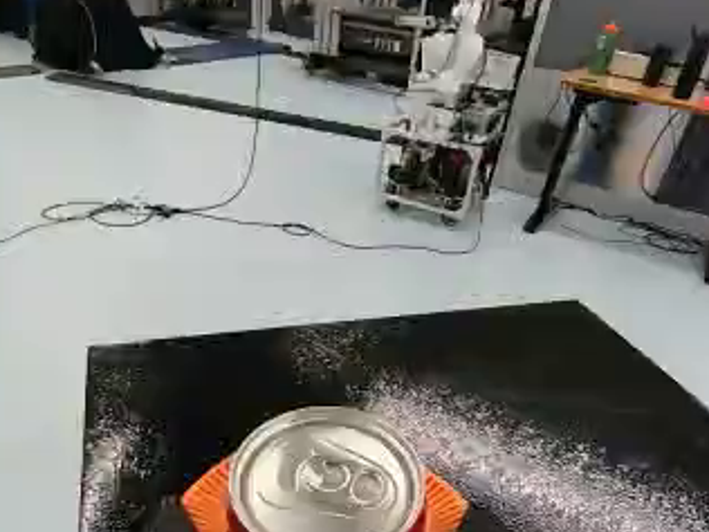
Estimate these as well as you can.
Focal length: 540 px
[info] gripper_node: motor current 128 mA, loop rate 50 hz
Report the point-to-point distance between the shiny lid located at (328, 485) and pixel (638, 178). 3.54 m
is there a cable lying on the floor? yes, a dark cable runs across the floor.
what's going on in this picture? a can held between orange gripper fingers is seen from above over a black surface, with a pale floor, a wheeled machine and a table in the background.
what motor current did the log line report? 128 mA
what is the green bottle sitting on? it's on the table with the wooden top.
